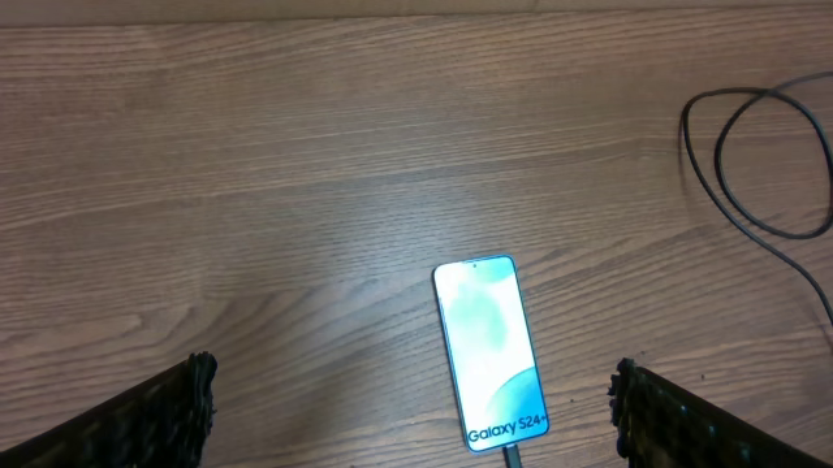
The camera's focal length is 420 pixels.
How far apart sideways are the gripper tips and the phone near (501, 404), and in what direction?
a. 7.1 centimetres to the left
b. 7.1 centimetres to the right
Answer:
b
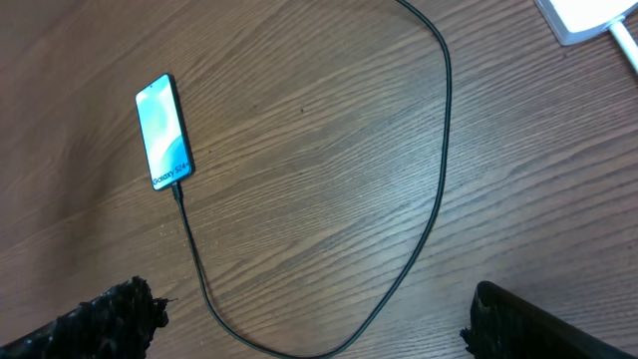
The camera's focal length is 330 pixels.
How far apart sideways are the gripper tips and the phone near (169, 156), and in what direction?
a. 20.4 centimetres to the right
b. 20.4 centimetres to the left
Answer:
b
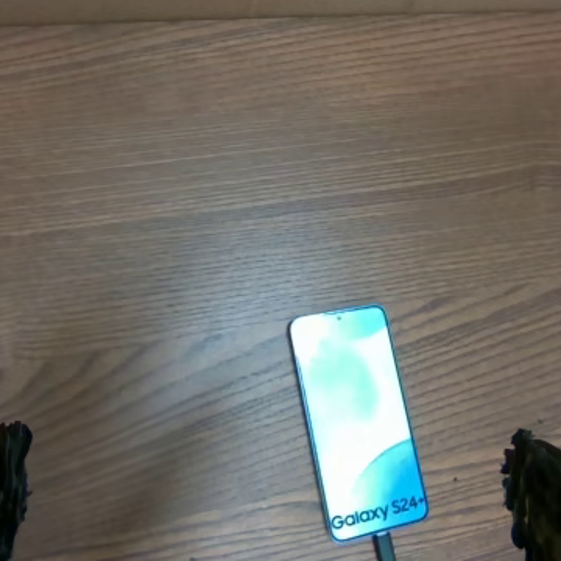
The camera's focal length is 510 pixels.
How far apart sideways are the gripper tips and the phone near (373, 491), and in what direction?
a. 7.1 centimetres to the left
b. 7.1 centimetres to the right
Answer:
b
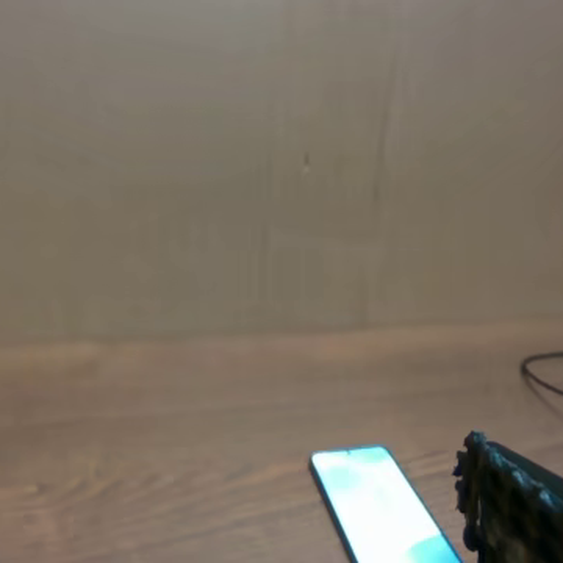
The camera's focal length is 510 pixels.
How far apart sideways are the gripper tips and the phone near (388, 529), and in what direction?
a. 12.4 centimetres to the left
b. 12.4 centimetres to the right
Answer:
b
